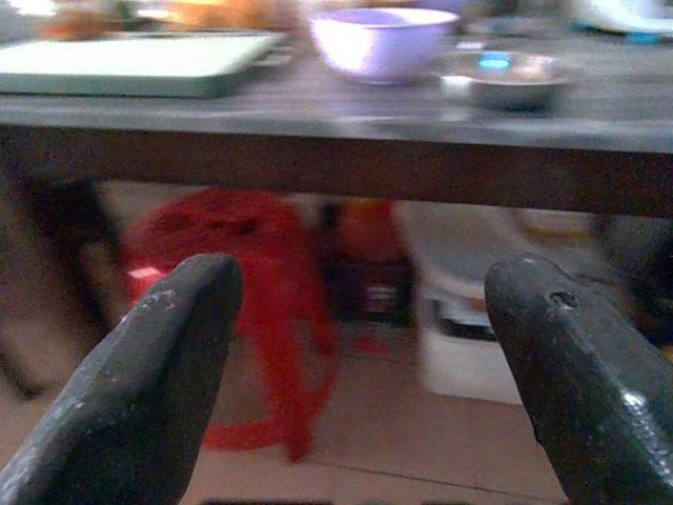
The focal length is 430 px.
Which has the lower depth value, point (172,368) or point (279,466)?
point (172,368)
Farther one, point (575,348) or point (498,327)?
point (498,327)
Quick one: point (266,92) nearer the lens than point (181,384)?
no
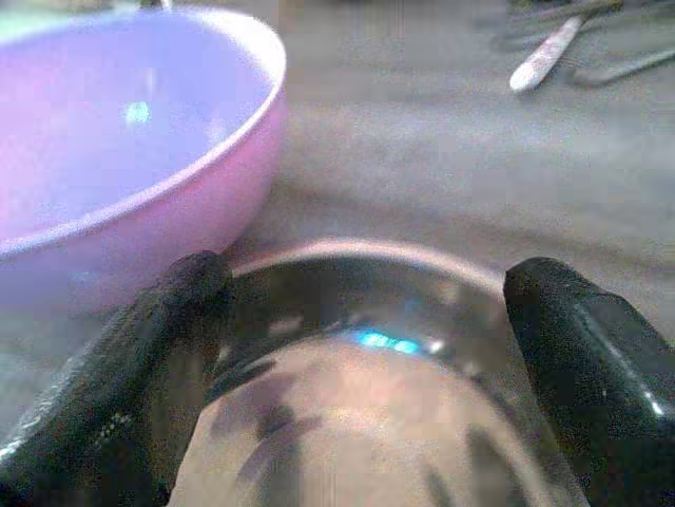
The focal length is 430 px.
Which has the lower depth value, point (210,475) or point (285,258)?
point (210,475)
Farther one, point (56,361) or point (572,287)?
point (56,361)
Quick one: point (190,296) nearer the lens than point (401,405)?
yes
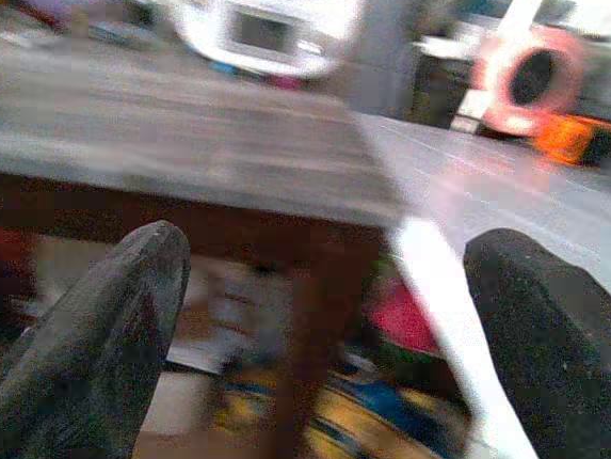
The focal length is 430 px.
Farther one, point (75,439) or point (383,193)?
point (383,193)
Quick one: point (484,208) nearer the lens than point (170,409)?
yes
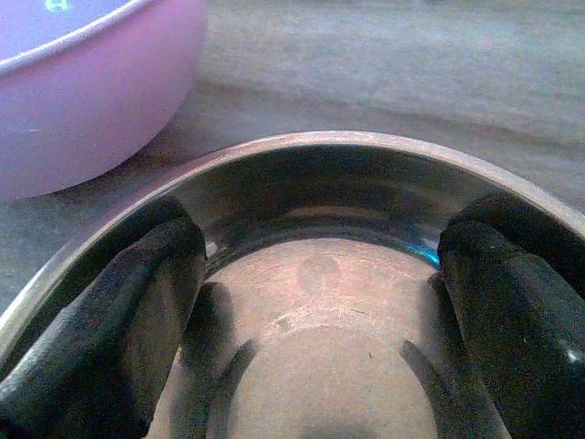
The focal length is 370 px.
Farther one, point (546,252) or point (435,48)?
point (435,48)
Quick one: point (483,86) nearer the lens than point (532,191)?
no
